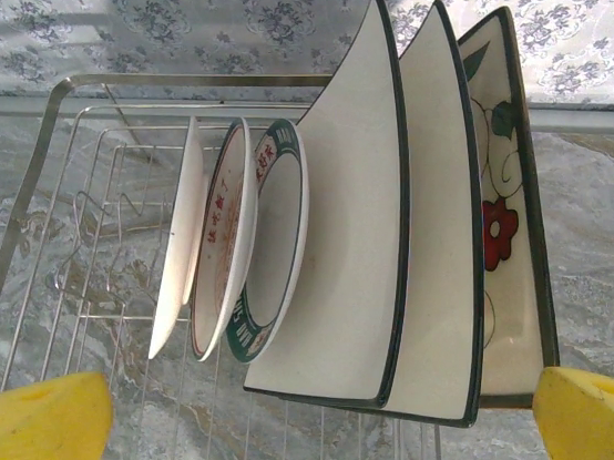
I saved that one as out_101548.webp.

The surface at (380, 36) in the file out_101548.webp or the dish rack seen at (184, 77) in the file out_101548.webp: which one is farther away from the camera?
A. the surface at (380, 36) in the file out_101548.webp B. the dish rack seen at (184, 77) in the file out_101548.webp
B
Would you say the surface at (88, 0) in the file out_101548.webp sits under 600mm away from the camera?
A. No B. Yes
B
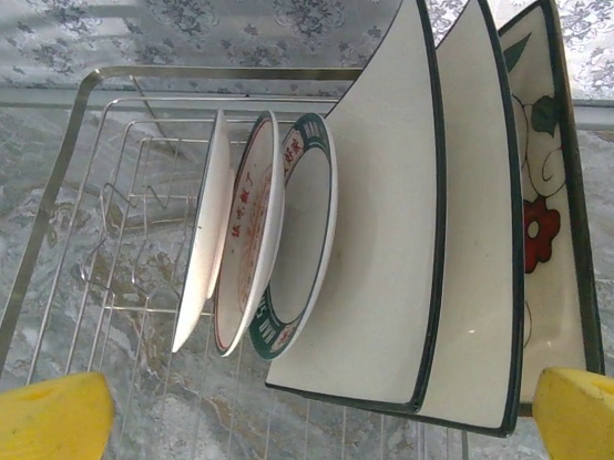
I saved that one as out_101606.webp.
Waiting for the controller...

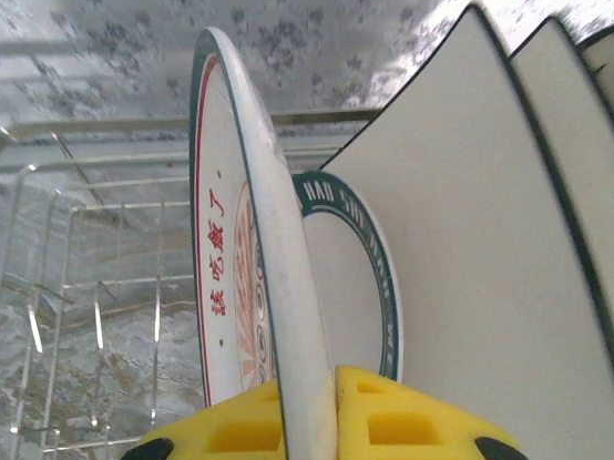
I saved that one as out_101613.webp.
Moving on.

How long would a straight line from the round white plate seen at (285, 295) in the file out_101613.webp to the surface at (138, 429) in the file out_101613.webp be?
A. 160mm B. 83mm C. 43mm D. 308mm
D
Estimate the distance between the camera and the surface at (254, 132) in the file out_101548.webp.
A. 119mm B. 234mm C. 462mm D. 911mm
C
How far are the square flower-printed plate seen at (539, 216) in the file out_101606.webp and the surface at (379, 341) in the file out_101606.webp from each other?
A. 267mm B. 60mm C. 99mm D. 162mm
C
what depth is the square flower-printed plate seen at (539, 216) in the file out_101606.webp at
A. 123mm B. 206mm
B
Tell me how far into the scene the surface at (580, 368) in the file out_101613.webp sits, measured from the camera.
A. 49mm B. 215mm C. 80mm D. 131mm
D
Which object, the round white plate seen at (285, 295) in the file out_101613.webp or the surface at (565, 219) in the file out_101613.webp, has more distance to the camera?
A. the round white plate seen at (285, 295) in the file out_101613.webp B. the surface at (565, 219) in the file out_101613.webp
B
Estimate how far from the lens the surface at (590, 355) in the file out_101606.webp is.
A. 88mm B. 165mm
B
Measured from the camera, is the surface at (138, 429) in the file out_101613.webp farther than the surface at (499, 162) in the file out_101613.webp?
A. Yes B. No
A
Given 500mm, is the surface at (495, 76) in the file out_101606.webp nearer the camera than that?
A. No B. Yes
B
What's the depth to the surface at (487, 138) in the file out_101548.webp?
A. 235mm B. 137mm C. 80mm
A
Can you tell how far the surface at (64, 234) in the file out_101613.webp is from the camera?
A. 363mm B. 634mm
A
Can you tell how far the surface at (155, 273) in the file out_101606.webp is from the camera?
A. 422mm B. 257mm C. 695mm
A
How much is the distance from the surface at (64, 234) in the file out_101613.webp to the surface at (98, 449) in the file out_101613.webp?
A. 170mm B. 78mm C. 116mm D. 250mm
A
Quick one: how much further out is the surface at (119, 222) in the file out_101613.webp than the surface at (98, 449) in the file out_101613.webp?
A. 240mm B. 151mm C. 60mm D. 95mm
C
